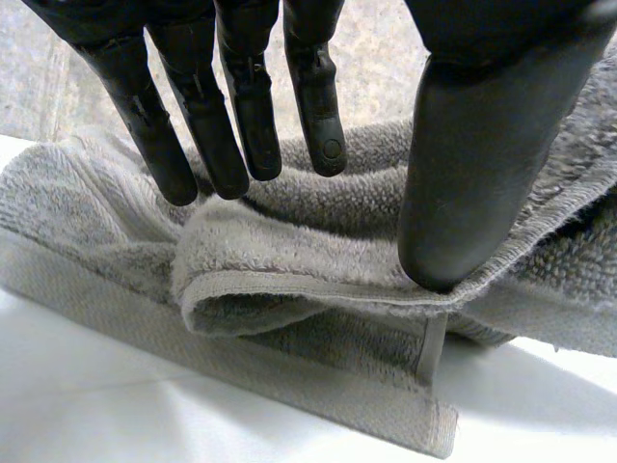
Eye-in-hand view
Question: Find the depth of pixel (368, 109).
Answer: 83.4 cm

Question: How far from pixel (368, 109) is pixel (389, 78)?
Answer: 8.6 cm

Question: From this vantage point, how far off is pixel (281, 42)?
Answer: 66.7 cm

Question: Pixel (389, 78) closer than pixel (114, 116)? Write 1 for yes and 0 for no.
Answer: 0

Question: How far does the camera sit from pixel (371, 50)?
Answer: 78.6 cm

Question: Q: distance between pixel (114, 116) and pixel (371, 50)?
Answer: 52.1 cm

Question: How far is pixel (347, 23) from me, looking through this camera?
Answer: 73.3 cm

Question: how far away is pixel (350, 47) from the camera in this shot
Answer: 75.5 cm

